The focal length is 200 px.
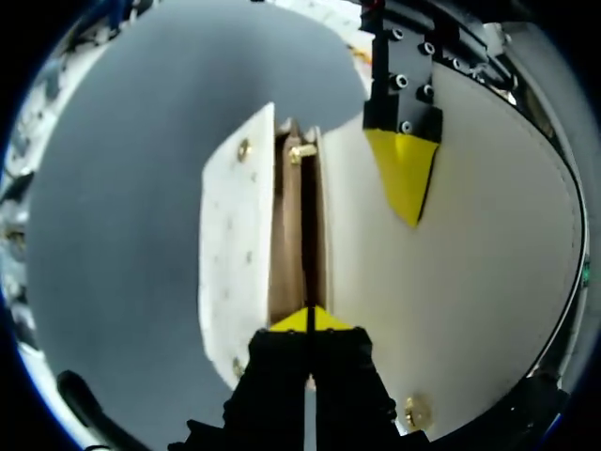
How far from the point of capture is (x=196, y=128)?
0.204 meters

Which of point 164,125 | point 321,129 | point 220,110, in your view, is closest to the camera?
point 164,125

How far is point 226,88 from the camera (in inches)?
9.17

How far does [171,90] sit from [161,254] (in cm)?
23.5

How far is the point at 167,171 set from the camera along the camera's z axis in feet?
0.593

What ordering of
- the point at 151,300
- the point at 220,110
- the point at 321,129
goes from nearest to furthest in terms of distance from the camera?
1. the point at 151,300
2. the point at 220,110
3. the point at 321,129

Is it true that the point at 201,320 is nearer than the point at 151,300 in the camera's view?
No

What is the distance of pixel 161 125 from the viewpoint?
0.175 m

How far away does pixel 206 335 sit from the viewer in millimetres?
178

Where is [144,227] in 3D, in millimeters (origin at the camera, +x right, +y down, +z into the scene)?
(-179, -7, 160)

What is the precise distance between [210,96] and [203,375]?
37.5cm

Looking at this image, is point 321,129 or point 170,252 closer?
point 170,252

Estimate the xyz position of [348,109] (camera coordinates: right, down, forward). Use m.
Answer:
(0.090, -0.293, 0.398)

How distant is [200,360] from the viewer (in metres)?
0.170

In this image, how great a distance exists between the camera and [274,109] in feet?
0.916

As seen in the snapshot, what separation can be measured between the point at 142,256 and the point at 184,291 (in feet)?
0.203

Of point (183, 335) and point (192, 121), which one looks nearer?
point (183, 335)

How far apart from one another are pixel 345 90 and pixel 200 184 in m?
0.429

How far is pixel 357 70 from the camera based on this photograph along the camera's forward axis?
487mm

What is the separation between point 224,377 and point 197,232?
169mm

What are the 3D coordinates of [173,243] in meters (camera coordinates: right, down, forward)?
(-0.148, 0.010, 0.179)

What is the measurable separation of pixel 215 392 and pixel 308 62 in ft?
2.134

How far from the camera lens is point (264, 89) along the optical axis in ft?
0.894
